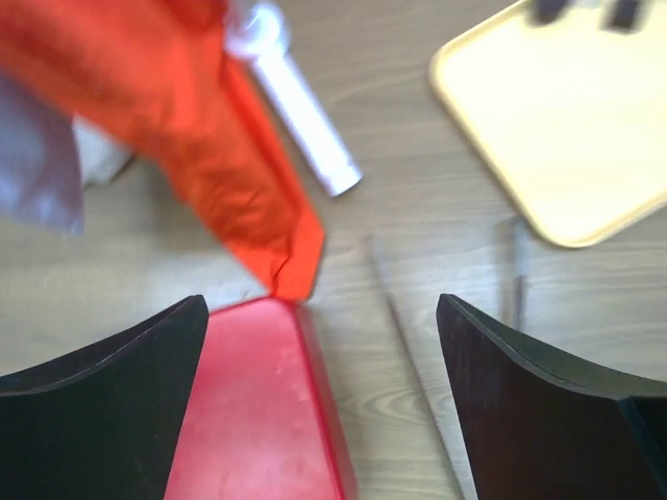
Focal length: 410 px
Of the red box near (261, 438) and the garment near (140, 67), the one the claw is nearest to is the garment.
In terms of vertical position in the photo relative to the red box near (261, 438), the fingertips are further up.
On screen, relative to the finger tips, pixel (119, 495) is lower.
